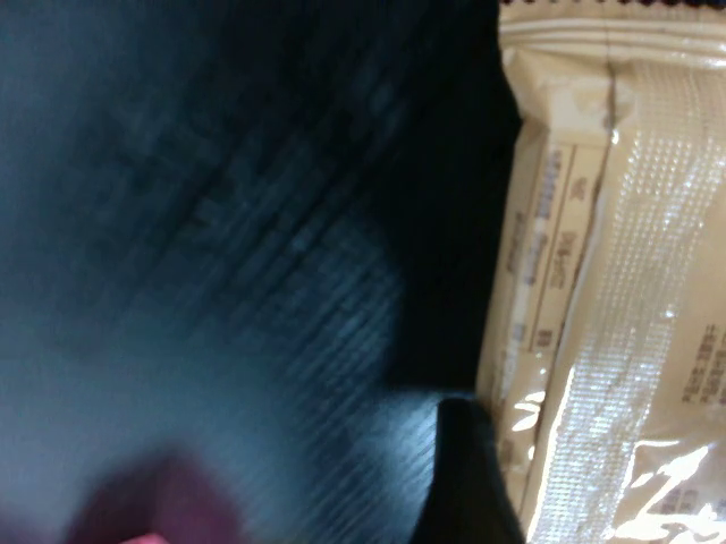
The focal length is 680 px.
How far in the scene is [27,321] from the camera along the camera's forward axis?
0.158 meters

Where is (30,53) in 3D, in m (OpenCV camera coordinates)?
(-0.060, -0.042, 0.126)

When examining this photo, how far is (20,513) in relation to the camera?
18.9 centimetres

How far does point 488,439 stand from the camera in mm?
96

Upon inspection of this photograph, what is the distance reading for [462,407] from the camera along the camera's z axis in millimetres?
108

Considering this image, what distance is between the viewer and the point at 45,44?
12.5cm

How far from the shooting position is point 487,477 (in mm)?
85

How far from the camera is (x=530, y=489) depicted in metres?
0.141

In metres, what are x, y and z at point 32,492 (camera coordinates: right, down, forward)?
(-0.087, 0.057, 0.185)

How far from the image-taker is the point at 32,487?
18.4 centimetres

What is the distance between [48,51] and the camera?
0.125 m

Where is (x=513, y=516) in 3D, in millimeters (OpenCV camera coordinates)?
(18, 27, 78)
